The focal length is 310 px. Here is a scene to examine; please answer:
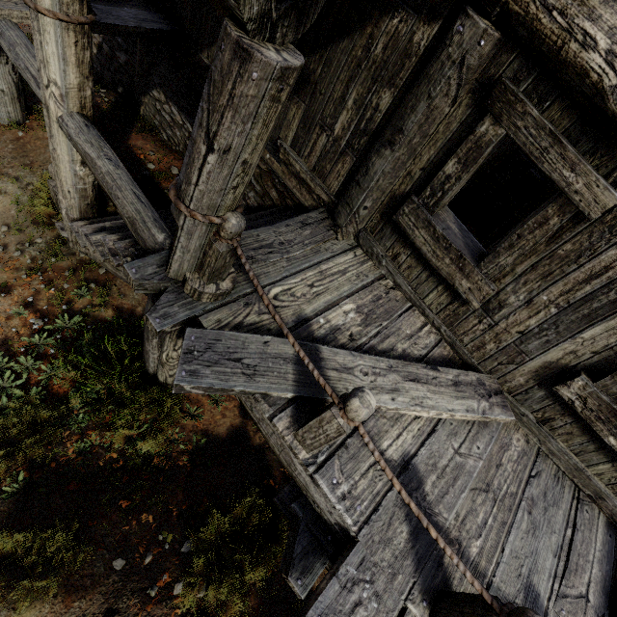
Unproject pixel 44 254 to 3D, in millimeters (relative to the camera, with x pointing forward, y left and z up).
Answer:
(4555, 3893, 804)

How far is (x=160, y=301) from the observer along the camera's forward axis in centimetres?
252

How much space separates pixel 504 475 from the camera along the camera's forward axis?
305 centimetres

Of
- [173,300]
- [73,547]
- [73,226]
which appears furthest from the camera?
[73,226]

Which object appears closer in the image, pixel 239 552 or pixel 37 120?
pixel 239 552

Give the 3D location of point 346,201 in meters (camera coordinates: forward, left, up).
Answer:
(3.73, -0.46, 1.29)

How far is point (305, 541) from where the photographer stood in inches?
98.0

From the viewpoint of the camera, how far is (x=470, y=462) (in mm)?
2914

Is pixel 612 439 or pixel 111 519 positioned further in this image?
pixel 111 519

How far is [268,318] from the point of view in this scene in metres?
2.86

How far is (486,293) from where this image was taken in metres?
3.20

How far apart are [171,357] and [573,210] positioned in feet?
13.4

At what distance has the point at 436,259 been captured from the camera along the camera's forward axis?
11.2ft

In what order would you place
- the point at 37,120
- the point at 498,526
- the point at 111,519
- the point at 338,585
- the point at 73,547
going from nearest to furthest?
the point at 338,585 < the point at 498,526 < the point at 73,547 < the point at 111,519 < the point at 37,120

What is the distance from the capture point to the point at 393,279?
3855mm

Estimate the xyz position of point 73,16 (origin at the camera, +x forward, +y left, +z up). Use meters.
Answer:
(2.59, 1.97, 2.44)

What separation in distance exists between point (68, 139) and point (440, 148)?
12.4ft

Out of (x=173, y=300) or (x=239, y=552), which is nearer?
(x=173, y=300)

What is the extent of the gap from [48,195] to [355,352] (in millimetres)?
5056

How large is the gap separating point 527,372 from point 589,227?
4.99ft

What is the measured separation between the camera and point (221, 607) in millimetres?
2832

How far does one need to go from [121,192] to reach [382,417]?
10.5 feet

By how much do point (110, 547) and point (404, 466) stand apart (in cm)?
298
